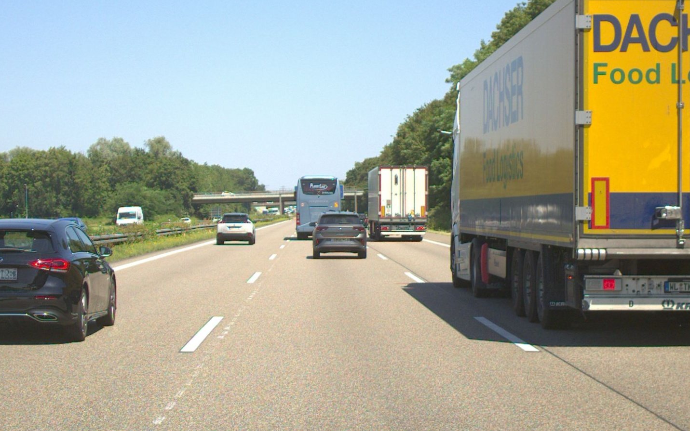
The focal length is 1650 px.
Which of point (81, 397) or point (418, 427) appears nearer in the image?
point (418, 427)

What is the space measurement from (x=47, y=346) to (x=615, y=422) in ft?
27.7

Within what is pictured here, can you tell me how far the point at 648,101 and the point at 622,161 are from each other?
657mm

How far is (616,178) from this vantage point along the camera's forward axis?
1665 centimetres

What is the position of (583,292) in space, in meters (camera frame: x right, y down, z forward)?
(2.80, 0.90, 19.47)

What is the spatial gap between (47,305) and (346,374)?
3481 mm

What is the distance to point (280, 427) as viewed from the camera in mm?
11730

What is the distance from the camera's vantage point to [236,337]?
64.6 ft

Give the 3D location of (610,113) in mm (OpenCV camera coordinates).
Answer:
(2709, -1035, 16946)

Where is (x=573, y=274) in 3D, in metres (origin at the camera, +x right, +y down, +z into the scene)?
(2.69, 0.69, 19.52)

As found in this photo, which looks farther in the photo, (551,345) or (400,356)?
(551,345)

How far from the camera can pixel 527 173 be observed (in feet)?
77.2

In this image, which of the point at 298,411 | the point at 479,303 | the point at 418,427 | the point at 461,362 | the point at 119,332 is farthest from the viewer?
the point at 479,303

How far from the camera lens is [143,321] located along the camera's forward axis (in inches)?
889

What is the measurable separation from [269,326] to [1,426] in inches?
400

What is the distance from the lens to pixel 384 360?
16.9 m

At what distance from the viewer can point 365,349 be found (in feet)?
59.4

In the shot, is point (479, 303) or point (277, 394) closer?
point (277, 394)

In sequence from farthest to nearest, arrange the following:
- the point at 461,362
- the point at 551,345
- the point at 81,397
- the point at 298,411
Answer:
the point at 551,345 > the point at 461,362 > the point at 81,397 > the point at 298,411

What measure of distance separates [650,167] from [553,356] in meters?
2.20

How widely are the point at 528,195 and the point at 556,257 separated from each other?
6.80 feet

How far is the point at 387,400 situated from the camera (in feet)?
44.0

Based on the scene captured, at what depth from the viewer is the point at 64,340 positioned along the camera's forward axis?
17.2 m
